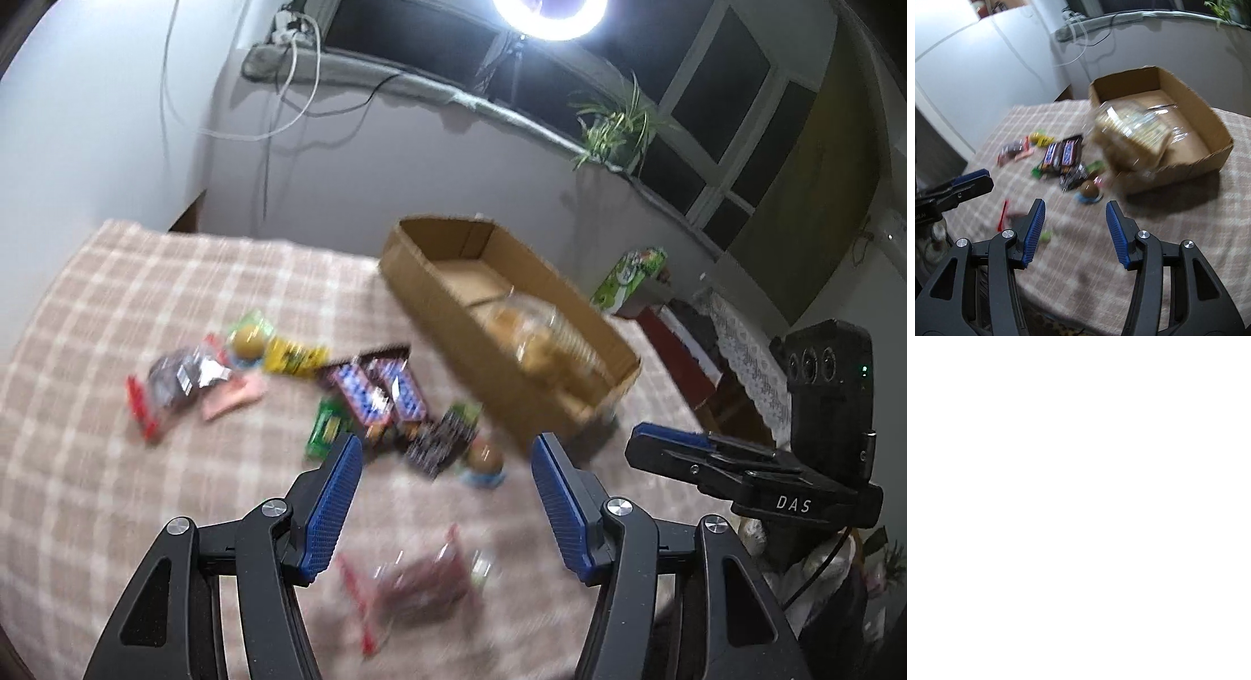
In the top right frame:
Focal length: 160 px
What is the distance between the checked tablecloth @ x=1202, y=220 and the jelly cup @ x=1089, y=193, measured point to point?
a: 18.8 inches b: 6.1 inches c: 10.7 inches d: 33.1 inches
b
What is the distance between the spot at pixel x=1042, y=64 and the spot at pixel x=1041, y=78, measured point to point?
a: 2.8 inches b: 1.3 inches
a
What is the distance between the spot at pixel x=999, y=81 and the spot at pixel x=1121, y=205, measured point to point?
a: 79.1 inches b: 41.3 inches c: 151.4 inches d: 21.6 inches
d
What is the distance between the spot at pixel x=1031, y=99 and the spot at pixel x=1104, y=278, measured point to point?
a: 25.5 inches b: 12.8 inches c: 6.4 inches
a
